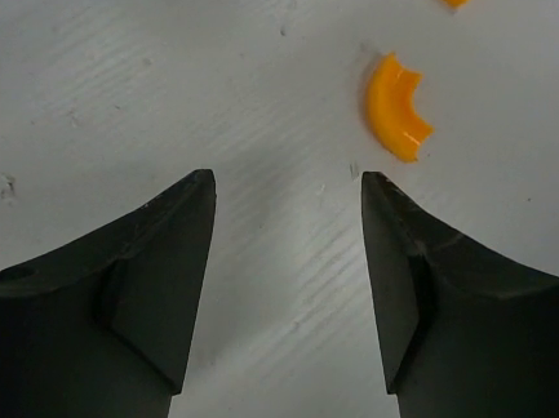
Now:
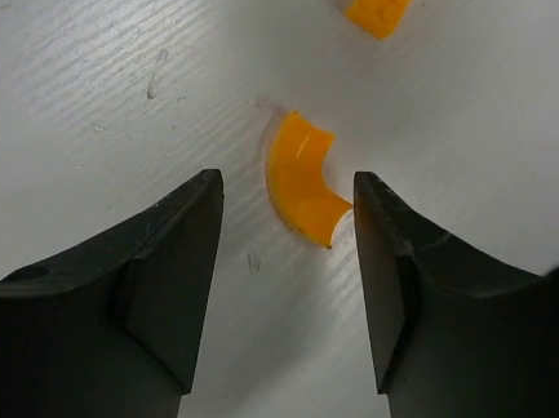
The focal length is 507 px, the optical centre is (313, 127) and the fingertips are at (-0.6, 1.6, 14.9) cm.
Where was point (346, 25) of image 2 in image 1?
out of view
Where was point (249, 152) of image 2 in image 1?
[353, 84]
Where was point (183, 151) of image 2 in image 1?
[304, 78]
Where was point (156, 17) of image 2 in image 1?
out of view
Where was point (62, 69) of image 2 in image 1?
[221, 7]
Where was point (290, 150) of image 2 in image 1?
[385, 84]
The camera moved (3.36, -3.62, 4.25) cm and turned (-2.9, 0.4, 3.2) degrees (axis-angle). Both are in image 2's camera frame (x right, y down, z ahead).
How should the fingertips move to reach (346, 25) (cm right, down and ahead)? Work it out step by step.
Match in image 1: out of view, so can't triangulate
Depth by eye ≈ 17.2 cm
Right of the camera = (x − centre x) × depth / focal length = (346 − 313) × 17.2 / 507 = 1.1 cm
Down from the camera = (y − centre y) × depth / focal length = (25 − 127) × 17.2 / 507 = -3.5 cm
From the fingertips = (right, down, depth) − fingertips = (1.1, -3.5, 17.2) − (-0.6, 1.6, 14.9) = (1.7, -5.1, 2.3) cm
Between the fingers? no
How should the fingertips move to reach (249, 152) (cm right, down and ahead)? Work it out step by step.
Match in image 1: (353, 84)
Lens distortion: small
Without the rotation = (353, 84) rotated by (2.9, -0.4, -3.2) degrees = (346, 56)
Parallax in x = 346 − 249 = 97 px
Pixels from centre = 346 − 313 = 33 px
Depth = (focal length × move right − pixels from centre × move ahead) / parallax = (507 × 3.36 − 33 × 4.25) / 97 = (1703.52 − 140.25) / 97 = 1563.27 / 97 = 16.1 cm
Right of the camera = (x − centre x) × depth / focal length = (249 − 313) × 16.1 / 507 = -2.0 cm
Down from the camera = (y − centre y) × depth / focal length = (152 − 127) × 16.1 / 507 = 0.8 cm
From the fingertips = (right, down, depth) − fingertips = (-2.0, 0.8, 16.1) − (-0.6, 1.6, 14.9) = (-1.4, -0.8, 1.2) cm
Between the fingers? maybe
